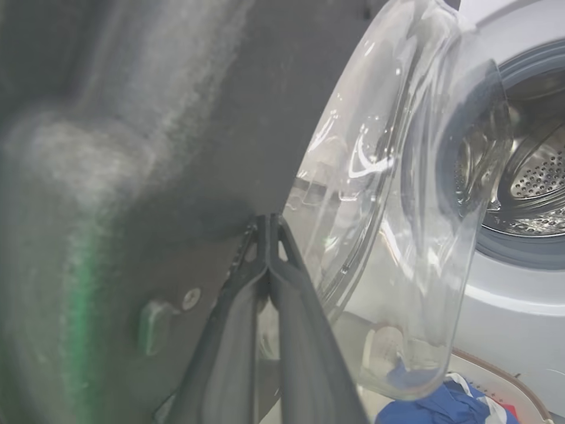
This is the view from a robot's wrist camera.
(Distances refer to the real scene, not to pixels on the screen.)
Q1. Give an estimate of the distance between the point at (521,376) and the point at (498,311).
A1. roughly 6.8 in

Q2. Work out how far the point at (556,139) is from the camera's viewpoint.
A2. roughly 25.9 in

Q3. I need to know if the point at (521,341) is closer than 40 in to the camera.
A3. yes

Q4. Could you estimate how far the point at (560,304) is from the camera?
A4. roughly 18.4 in

Q5. Work out how far the point at (559,169) is from the camera's viewpoint.
A5. roughly 26.9 in

Q6. Find the distance between the point at (498,311) and the camera.
A6. roughly 19.8 in

Q7. Please determine how far apart the point at (560,304) and the point at (521,341) are.
A7. roughly 3.8 in

